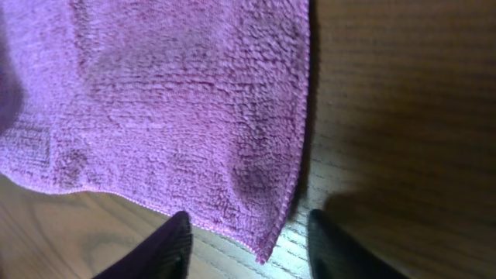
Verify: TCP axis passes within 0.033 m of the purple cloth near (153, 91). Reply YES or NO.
NO
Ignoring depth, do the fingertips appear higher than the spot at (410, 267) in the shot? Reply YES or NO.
YES
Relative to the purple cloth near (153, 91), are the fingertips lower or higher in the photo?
lower
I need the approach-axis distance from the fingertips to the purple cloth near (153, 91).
4.3 cm
